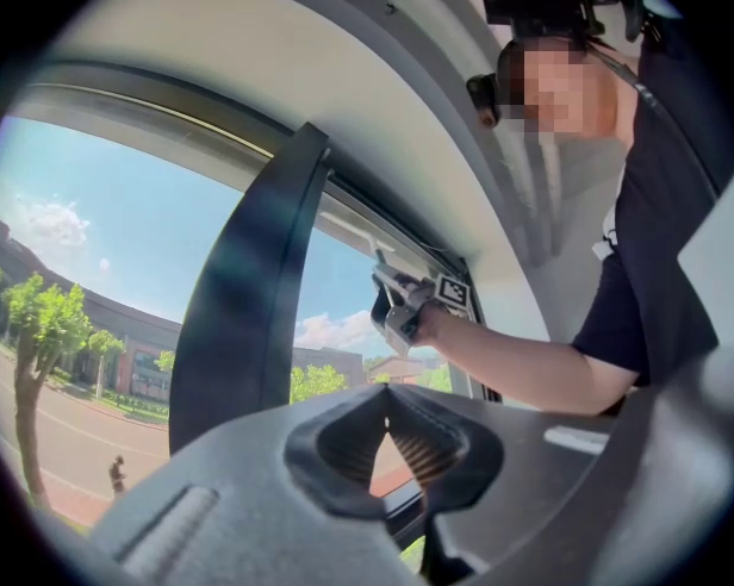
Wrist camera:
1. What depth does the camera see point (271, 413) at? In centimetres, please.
Roughly 6.3 cm.
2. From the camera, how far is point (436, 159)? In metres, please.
Roughly 0.465 m.
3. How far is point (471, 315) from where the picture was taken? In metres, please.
Roughly 0.757 m.
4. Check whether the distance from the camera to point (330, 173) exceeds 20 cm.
Yes.
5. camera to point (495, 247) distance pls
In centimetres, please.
Roughly 77.2 cm.
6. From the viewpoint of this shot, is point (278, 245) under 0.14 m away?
No.
